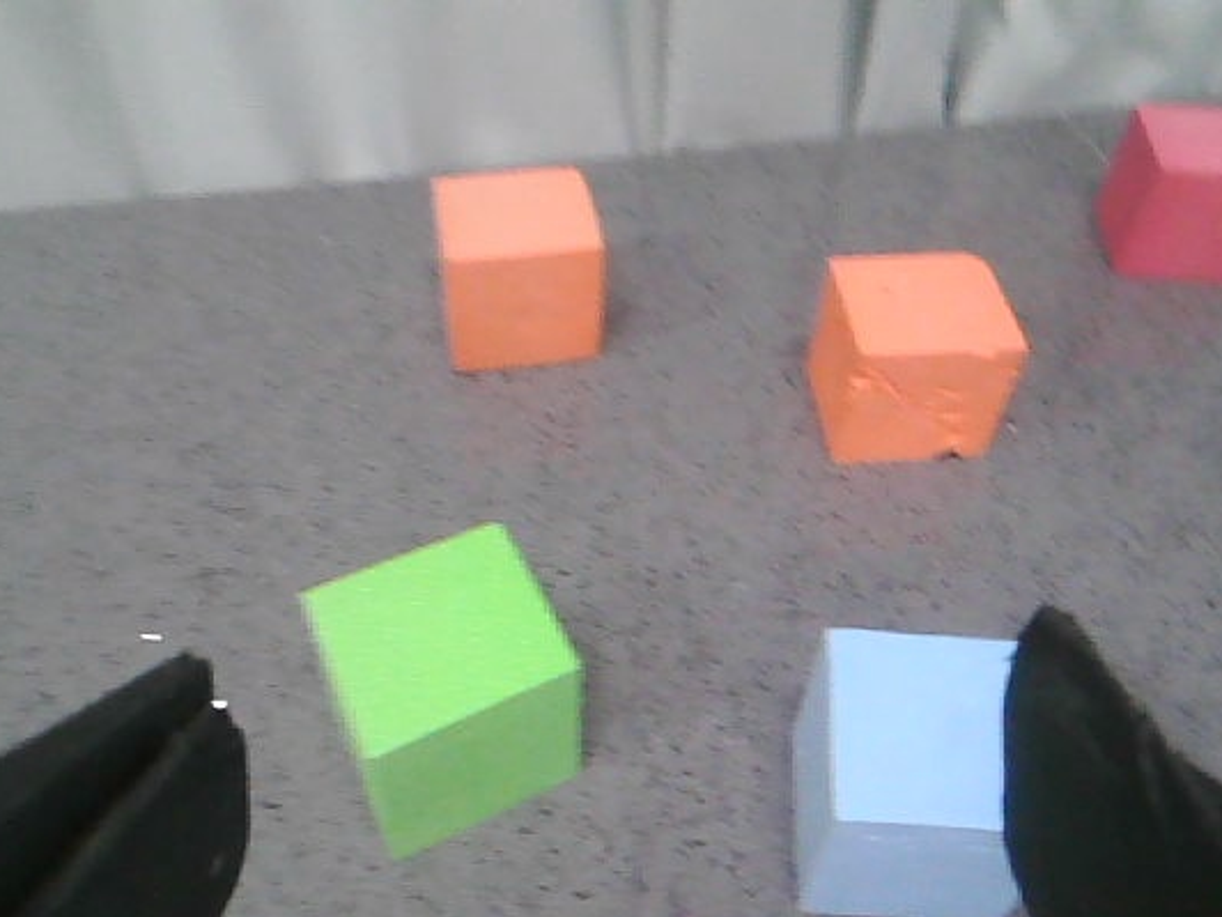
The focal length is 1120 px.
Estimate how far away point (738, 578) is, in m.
0.41
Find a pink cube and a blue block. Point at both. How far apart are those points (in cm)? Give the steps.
Pink cube: at (1197, 189), depth ~ 50.0 cm
Blue block: at (896, 741), depth ~ 29.9 cm
Offset across the image ~ 26.6 cm
Depth offset = 50.0 - 29.9 = 20.1 cm
Total distance = sqrt(offset across the image**2 + depth offset**2) = sqrt(26.6**2 + 20.1**2) = 33.3 cm
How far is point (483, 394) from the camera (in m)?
0.47
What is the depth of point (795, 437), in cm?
45.8
